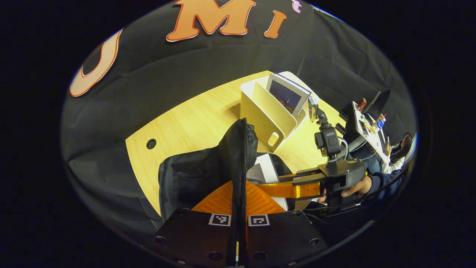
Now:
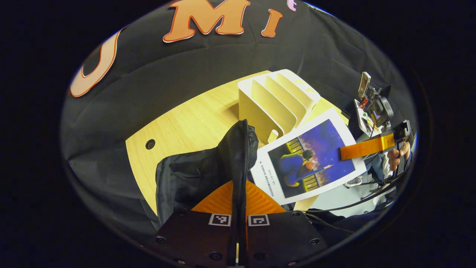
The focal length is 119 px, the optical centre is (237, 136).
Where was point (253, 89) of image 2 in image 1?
[255, 90]
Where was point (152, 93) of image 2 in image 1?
[153, 92]
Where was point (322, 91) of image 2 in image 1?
[321, 92]
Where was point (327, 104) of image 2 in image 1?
[325, 106]
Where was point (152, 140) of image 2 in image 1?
[153, 140]
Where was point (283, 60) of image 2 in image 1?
[283, 61]
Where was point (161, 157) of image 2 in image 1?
[162, 156]
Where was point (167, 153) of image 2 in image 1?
[168, 153]
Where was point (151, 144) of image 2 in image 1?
[152, 144]
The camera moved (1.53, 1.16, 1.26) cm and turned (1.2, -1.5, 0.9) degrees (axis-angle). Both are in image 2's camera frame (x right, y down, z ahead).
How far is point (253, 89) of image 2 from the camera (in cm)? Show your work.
In image 1: (255, 90)
Lens distortion: too large to triangulate
Depth by eye ≈ 42.6 cm
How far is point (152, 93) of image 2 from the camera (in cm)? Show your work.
In image 1: (153, 92)
Lens distortion: too large to triangulate
Depth by eye ≈ 38.4 cm
